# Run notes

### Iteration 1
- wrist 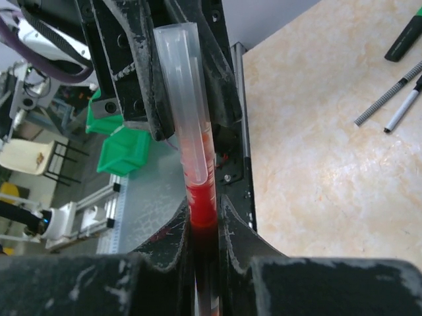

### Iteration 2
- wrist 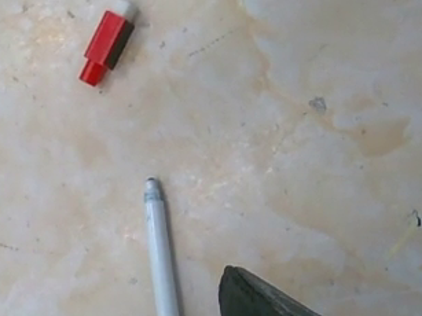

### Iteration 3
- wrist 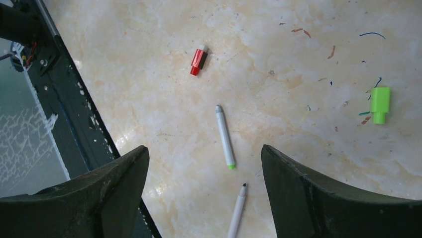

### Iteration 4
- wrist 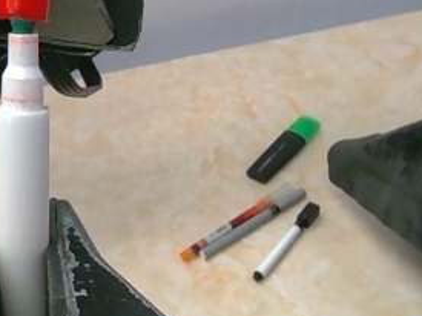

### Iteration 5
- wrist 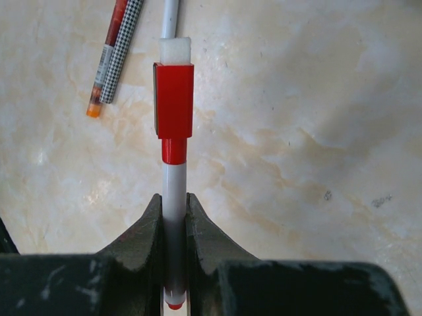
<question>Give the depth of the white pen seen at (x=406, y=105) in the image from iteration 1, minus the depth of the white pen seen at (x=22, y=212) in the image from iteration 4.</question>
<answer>29.7 centimetres</answer>

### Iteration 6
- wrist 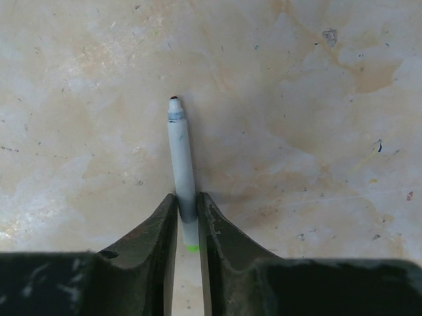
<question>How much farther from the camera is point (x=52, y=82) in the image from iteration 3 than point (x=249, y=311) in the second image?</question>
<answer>29.5 centimetres</answer>
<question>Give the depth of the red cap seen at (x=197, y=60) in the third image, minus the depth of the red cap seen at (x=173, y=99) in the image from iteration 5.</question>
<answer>18.9 centimetres</answer>
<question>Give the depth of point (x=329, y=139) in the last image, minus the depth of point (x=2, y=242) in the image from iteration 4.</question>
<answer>2.9 centimetres</answer>
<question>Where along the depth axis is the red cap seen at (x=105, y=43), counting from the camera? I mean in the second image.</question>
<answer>26.9 centimetres</answer>
